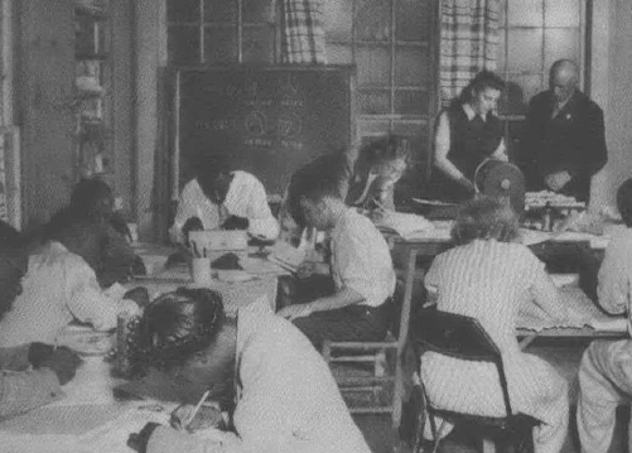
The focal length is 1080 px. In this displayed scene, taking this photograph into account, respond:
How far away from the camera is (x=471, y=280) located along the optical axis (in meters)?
4.24

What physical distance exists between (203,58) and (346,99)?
1214mm

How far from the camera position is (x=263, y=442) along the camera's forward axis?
247 centimetres

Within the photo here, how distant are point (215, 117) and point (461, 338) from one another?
489 cm

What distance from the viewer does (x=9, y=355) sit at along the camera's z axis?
3729 mm

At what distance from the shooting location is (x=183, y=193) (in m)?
6.60

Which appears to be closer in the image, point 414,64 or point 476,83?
point 476,83

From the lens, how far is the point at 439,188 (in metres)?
8.10

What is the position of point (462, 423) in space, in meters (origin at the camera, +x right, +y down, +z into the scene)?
(0.54, 0.72, 4.01)

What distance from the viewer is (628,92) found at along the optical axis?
8.94 metres

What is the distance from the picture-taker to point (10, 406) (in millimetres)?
2907

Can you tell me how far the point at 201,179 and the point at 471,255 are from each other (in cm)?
260

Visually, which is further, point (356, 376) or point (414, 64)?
point (414, 64)

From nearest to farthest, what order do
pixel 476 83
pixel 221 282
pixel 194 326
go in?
pixel 194 326
pixel 221 282
pixel 476 83

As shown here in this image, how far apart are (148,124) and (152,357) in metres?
6.25

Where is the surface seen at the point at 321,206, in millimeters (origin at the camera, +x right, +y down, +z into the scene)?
(22, -93, 5035)

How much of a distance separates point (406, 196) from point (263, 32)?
1747 mm

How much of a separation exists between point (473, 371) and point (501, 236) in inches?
25.8

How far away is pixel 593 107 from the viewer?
8.15 meters

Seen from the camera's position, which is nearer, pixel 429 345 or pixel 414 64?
pixel 429 345

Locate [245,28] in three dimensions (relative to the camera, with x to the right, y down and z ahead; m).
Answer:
(-0.57, -1.58, 8.67)

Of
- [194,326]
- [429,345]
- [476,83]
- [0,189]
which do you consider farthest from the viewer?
[476,83]

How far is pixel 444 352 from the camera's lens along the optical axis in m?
3.81
